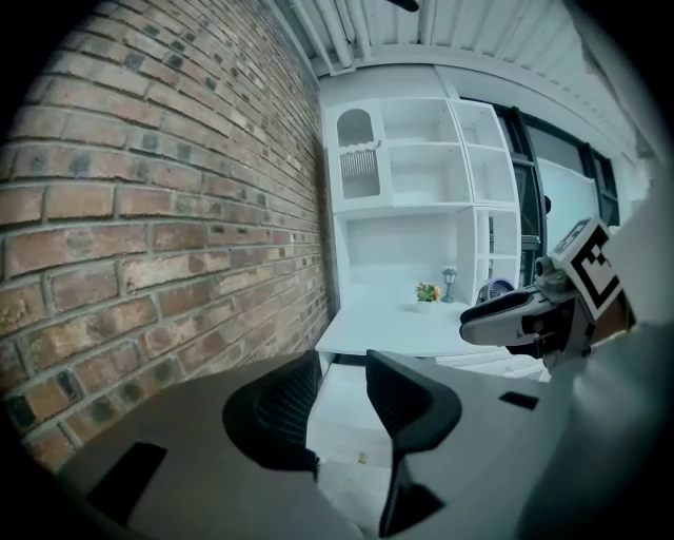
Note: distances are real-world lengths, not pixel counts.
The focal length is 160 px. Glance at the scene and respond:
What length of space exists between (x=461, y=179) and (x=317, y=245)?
2.828 ft

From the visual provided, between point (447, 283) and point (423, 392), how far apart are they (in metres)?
0.90

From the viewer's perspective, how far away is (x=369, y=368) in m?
0.09

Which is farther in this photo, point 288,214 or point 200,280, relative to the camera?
point 288,214

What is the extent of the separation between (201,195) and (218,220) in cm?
6.9

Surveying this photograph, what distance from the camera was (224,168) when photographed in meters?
0.31

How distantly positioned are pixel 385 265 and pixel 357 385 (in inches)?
30.32

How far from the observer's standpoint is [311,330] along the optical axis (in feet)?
2.53

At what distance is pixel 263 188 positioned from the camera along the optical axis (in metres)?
0.46

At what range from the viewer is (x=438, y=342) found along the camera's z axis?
461 mm

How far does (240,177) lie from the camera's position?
36.2 cm

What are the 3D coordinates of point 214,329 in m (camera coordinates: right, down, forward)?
(-0.272, 0.128, 0.288)

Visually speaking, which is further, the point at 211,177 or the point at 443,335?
the point at 443,335

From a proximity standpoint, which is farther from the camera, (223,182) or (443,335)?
(443,335)

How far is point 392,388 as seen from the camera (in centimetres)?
6.9

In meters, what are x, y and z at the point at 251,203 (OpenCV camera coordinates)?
(-0.253, -0.198, 0.409)

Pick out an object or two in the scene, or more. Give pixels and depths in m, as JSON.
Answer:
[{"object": "drawer", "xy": [345, 407], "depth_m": 0.414}]

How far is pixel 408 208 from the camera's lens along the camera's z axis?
2.370ft
